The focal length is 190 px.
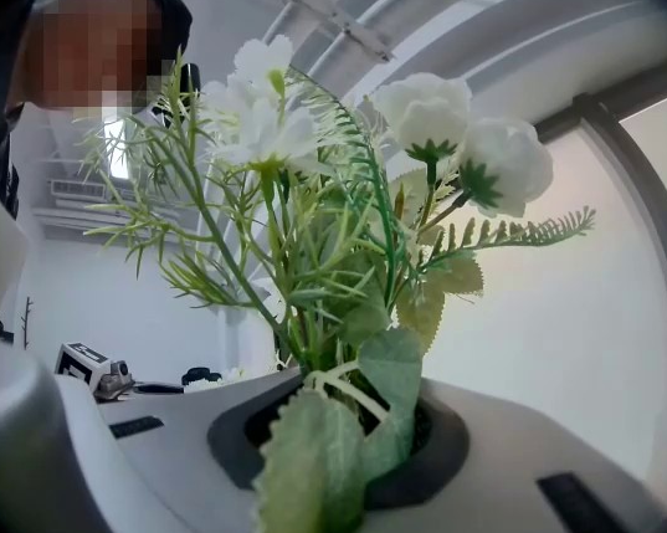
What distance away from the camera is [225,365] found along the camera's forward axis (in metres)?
1.771

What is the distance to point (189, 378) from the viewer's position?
5.116 ft

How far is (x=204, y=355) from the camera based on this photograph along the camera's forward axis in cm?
181.7

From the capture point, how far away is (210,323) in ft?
6.541

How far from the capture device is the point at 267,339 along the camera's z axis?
5.411ft

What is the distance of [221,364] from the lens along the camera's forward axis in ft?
5.819

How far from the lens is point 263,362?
154.2 centimetres
